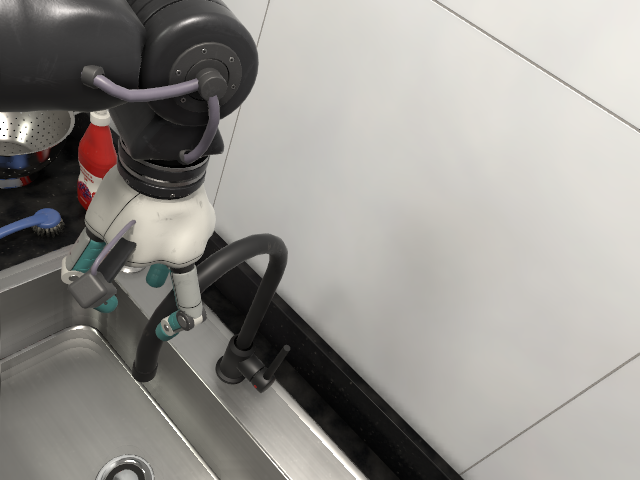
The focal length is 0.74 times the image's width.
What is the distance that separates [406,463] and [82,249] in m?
0.592

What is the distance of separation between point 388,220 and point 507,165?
0.555 feet

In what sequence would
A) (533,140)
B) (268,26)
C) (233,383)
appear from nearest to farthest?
(533,140)
(268,26)
(233,383)

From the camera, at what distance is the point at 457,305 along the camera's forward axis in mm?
599

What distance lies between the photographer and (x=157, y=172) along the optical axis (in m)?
0.307

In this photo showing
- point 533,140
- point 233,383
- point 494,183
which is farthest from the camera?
point 233,383

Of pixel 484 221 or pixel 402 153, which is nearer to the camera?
pixel 484 221

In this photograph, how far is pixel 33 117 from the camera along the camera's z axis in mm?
952

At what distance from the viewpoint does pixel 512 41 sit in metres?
0.453

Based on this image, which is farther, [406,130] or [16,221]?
[16,221]

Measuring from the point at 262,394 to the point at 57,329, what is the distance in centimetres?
42.8

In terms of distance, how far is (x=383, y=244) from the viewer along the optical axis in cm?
63.8

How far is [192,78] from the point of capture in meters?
0.257

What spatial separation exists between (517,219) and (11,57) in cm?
46.3

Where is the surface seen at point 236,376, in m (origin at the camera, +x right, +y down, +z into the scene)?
(-0.134, 0.219, 0.769)

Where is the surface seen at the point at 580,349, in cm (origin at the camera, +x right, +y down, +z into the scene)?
(28.2, 11.9, 52.0)

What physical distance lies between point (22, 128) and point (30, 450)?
0.601 m

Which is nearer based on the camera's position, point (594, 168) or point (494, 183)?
point (594, 168)

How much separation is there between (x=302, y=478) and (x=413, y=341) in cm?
26.6

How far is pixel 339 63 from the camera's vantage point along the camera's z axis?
580mm

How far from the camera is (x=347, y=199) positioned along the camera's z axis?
0.649m

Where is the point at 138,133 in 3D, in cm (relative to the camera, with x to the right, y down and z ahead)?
(-10.7, -6.3, 28.4)

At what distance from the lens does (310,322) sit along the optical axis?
0.794m
